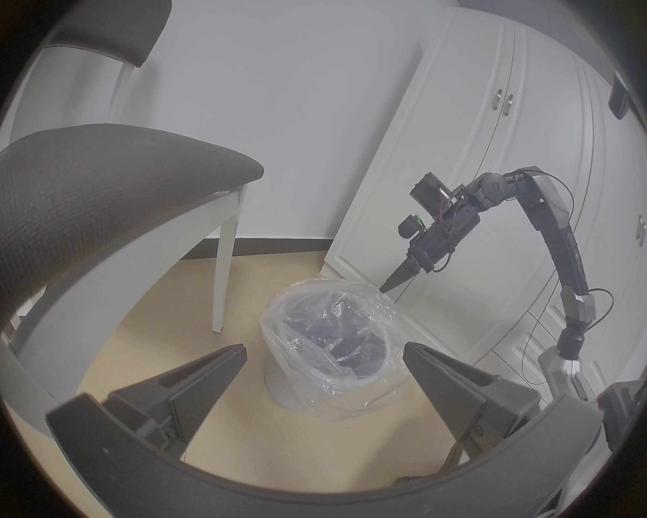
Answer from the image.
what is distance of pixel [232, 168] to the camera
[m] Roughly 0.139 m.
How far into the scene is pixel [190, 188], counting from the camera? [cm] Roughly 8.0 cm.
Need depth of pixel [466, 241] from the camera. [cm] Roughly 47.6 cm.
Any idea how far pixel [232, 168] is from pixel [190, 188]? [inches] Roughly 2.9 in.
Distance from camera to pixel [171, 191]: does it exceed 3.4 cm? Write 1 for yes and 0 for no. 1
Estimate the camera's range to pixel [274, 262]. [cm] Roughly 83.9 cm.
